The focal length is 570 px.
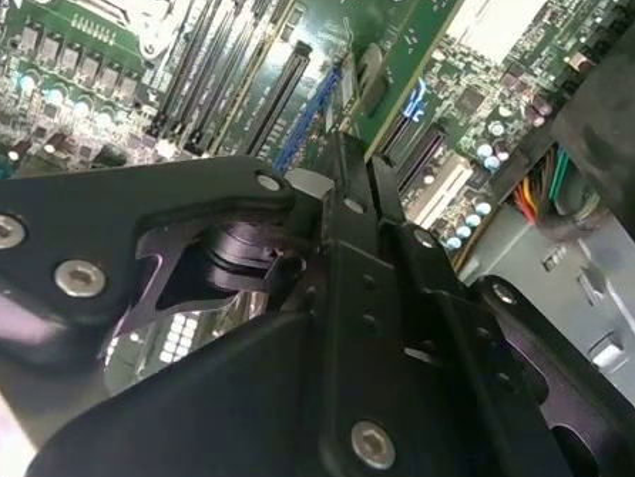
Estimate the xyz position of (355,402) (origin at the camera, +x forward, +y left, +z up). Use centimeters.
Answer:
(7.1, -0.5, -2.0)

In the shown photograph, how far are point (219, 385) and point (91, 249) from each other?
0.086 ft

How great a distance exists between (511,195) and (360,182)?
6.75 inches

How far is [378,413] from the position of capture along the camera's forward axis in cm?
7.1

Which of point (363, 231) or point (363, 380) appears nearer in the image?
point (363, 380)

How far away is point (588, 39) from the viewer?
0.869 feet

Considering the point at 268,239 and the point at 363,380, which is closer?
the point at 363,380

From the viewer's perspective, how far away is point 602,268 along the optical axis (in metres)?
0.237

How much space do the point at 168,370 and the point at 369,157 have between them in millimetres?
103

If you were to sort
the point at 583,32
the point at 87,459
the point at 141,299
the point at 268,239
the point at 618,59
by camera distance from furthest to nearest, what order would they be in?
1. the point at 583,32
2. the point at 618,59
3. the point at 268,239
4. the point at 141,299
5. the point at 87,459

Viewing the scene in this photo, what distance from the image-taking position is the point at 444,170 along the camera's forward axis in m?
0.302

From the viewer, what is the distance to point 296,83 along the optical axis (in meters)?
0.282

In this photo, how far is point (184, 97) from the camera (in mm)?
289

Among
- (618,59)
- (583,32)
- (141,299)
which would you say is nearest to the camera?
(141,299)

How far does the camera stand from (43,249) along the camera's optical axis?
0.075m

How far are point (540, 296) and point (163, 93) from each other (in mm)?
213

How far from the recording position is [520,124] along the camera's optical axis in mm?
292

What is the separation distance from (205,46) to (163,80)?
30 millimetres

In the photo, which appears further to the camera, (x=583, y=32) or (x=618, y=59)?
(x=583, y=32)

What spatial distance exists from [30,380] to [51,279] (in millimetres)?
12

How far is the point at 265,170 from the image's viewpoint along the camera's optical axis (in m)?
0.123

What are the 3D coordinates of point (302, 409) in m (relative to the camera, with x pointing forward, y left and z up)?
(0.073, 0.002, -0.022)

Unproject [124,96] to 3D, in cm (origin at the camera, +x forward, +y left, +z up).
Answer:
(28.9, 10.1, 7.4)
